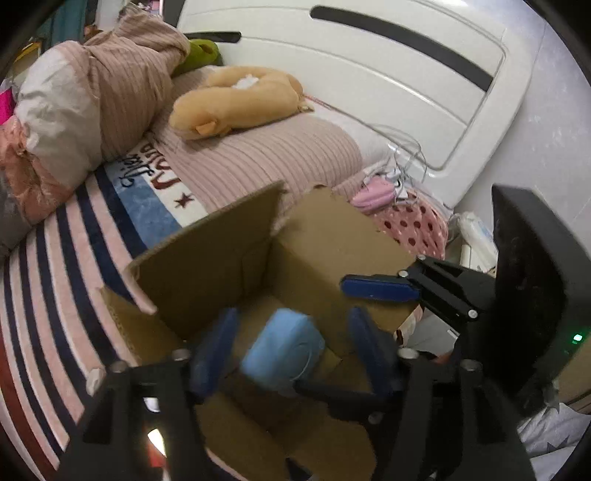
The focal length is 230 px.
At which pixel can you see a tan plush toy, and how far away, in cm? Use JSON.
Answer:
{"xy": [236, 100], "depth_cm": 34.3}

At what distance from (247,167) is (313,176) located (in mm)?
104

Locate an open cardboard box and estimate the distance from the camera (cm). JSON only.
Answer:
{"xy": [207, 255], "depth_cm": 16.1}

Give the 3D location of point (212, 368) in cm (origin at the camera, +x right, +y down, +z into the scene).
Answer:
(-3.3, 4.7, 7.6)

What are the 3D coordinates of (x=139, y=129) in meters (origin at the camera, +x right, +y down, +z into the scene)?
(-0.381, -0.296, 0.400)

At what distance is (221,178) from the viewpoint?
0.330 meters

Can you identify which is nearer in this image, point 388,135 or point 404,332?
point 404,332

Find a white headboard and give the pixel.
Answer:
(388,63)

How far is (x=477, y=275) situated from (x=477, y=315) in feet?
0.130

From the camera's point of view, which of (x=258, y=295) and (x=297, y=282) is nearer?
(x=297, y=282)

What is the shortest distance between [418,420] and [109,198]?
53.1 centimetres

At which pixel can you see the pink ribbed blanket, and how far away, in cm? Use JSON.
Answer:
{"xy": [266, 155], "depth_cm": 33.3}

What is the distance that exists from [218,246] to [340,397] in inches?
5.15

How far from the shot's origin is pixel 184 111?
31.8cm

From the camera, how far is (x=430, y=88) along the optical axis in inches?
14.24

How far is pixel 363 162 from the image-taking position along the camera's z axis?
41.1cm

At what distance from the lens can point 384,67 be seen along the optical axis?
0.397 meters

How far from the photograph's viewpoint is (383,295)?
0.157 metres

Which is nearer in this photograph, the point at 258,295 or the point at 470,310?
the point at 470,310

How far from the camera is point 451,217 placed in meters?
0.499

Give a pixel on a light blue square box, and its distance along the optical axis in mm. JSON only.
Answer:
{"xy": [284, 348], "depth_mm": 196}

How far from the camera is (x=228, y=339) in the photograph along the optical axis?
0.102 metres
